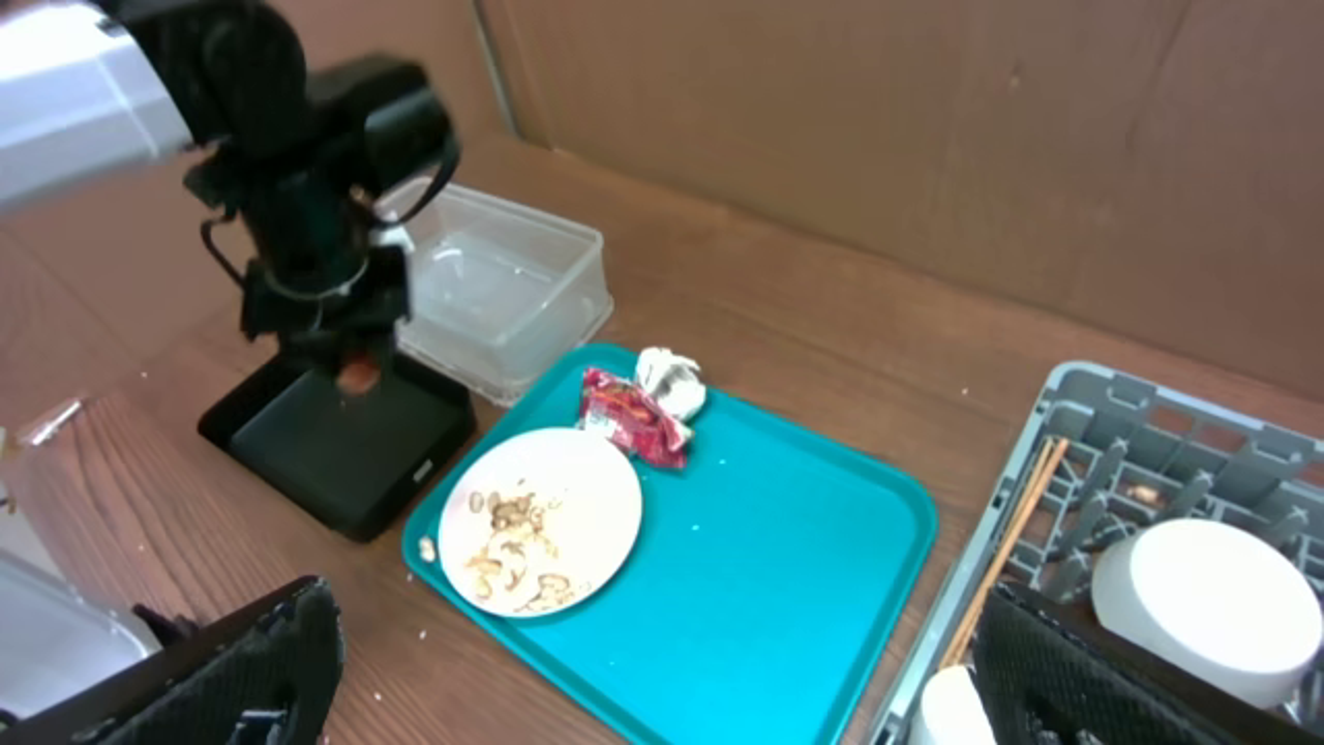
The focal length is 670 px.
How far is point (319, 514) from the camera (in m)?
0.662
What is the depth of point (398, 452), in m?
0.702
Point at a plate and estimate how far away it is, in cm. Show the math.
Position in the image: (545, 503)
Edges: (439, 522), (640, 522)
Apparent size = 640 - 439 = 201 px
Real size: about 19.0 cm
Distance = focal length * real size / apparent size = 670 * 19.0 / 201 = 63.3 cm
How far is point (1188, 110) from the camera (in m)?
0.512
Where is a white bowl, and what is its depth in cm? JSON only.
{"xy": [1202, 597], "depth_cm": 41.3}
